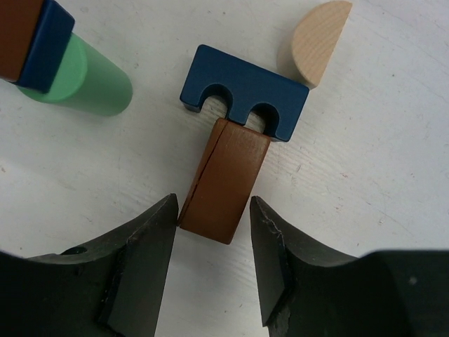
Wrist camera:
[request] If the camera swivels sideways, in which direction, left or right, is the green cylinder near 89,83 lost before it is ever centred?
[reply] right
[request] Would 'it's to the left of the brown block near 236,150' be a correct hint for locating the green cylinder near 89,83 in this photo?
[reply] yes
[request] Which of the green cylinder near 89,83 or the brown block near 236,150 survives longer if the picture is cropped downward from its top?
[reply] the brown block
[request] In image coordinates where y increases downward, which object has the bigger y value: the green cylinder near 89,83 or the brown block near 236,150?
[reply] the brown block
